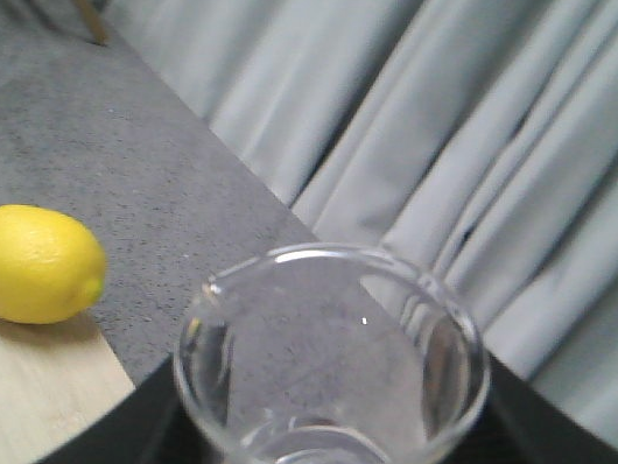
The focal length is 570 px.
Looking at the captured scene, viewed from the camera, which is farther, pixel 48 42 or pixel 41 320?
pixel 48 42

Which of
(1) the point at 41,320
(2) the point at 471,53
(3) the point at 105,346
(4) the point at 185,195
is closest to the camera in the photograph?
(1) the point at 41,320

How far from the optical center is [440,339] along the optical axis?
0.109m

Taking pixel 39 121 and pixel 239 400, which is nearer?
pixel 239 400

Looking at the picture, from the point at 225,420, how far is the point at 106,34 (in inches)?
31.41

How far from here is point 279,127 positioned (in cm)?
69.6

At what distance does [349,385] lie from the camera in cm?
13.2

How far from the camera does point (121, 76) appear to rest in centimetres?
76.0

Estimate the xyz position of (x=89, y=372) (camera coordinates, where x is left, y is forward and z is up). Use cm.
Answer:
(12.9, 34.7, -8.2)

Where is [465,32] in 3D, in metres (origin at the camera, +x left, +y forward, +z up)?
(-0.150, 0.537, 0.192)

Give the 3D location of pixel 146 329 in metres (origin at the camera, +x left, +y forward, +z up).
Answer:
(0.117, 0.424, -0.070)

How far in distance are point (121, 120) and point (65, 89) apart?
0.229 feet

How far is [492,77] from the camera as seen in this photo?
1.863 ft

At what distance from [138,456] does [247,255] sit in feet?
1.623

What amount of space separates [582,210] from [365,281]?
1.533ft

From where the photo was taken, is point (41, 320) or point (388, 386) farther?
point (41, 320)

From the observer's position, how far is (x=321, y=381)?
13.4 centimetres

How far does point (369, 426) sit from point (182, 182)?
1.698ft

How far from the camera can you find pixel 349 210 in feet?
2.086

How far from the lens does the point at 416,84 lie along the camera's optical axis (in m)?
0.563

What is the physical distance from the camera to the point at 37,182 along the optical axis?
50.0 centimetres

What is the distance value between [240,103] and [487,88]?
329 millimetres

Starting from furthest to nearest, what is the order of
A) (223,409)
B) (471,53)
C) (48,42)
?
1. (48,42)
2. (471,53)
3. (223,409)
